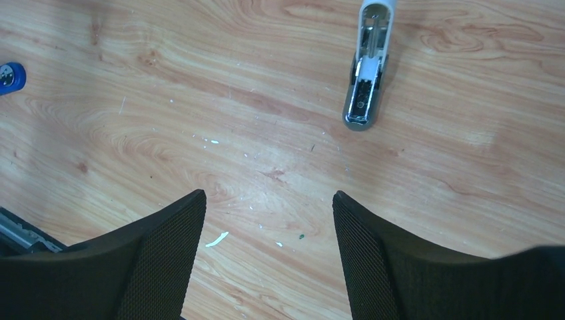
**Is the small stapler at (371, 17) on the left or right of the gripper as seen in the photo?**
From what I can see, right.

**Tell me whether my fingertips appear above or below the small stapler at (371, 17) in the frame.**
In the frame, the fingertips are below the small stapler at (371, 17).

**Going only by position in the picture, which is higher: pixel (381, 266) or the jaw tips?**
In the picture, the jaw tips appear higher than pixel (381, 266).

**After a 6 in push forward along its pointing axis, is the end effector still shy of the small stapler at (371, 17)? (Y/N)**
N

